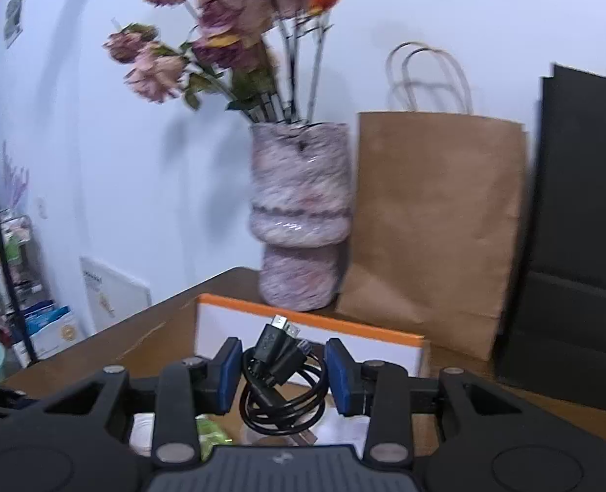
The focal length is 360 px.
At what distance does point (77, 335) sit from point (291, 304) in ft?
3.904

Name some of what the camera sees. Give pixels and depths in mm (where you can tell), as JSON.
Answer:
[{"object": "coiled black USB cable", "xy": [280, 377]}, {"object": "box", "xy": [379, 346], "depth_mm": 306}]

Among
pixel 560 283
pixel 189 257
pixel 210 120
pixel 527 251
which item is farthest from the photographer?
pixel 189 257

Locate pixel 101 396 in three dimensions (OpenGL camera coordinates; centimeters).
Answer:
(-4.6, -3.4, -6.9)

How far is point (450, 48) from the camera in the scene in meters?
0.384

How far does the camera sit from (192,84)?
1.341ft

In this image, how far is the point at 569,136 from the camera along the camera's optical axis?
10.23 inches

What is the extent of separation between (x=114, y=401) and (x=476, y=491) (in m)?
0.074

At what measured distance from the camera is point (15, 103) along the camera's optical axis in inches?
49.45

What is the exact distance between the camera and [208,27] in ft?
1.004

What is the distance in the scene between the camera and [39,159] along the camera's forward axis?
1.157 metres

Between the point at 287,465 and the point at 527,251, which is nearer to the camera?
the point at 287,465

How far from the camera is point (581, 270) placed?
274 millimetres

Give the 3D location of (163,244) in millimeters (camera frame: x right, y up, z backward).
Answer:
(-320, 6, -796)

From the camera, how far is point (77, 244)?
1083 millimetres

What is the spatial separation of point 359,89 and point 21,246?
1.722 m

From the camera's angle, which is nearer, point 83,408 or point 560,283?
point 83,408

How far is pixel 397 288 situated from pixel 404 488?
400 millimetres
